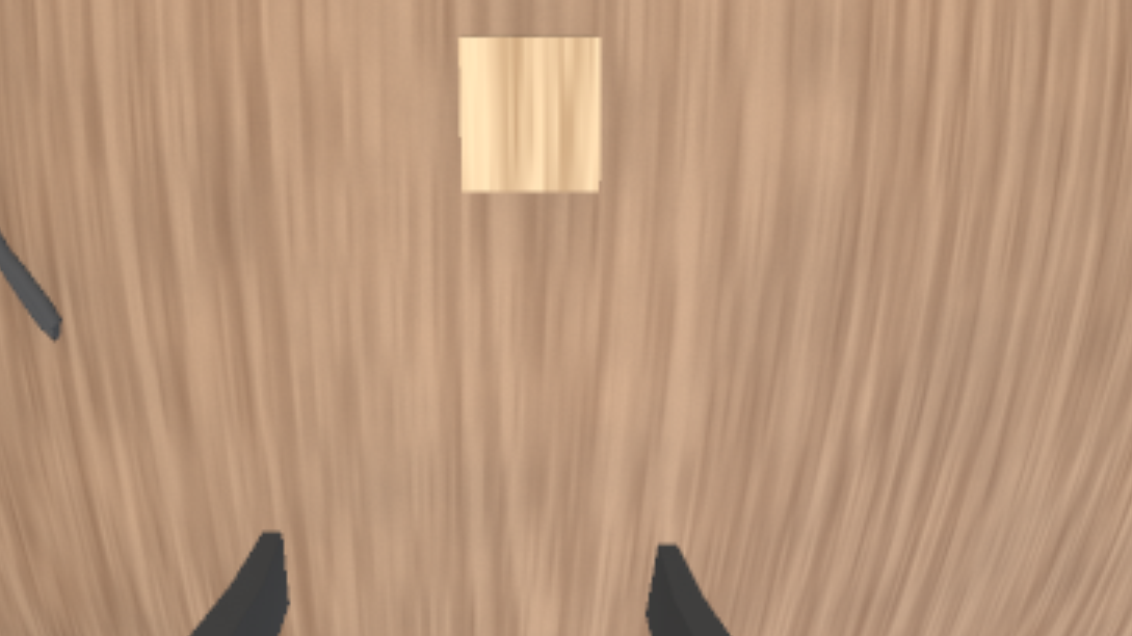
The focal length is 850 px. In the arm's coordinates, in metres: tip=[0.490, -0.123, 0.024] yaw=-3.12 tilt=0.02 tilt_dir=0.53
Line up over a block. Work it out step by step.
Block: pixel (531, 110)
Going straight down, the gripper lands at: (476, 438)
Gap right in the image ≈ 0.010 m
Gap up in the image ≈ 0.087 m
Image right, in the arm's axes = (cos(yaw), sin(yaw)) = (cos(-3.12), sin(-3.12)) = (-1.000, -0.022)
Image up, in the arm's axes = (-sin(yaw), cos(yaw)) = (0.022, -1.000)
Move = gap right × image right + gap up × image up = 0.010 × (-1.000, -0.022) + 0.087 × (0.022, -1.000) = (-0.008, -0.087) m
Goal = tip + move = (0.490, -0.123) + (-0.008, -0.087) = (0.482, -0.210) m
Length of the move = √((-0.008)² + (-0.087)²) = 0.087 m
Lined up to begin with (within 0.02 m)? 0.087 ≥ 0.02, so no
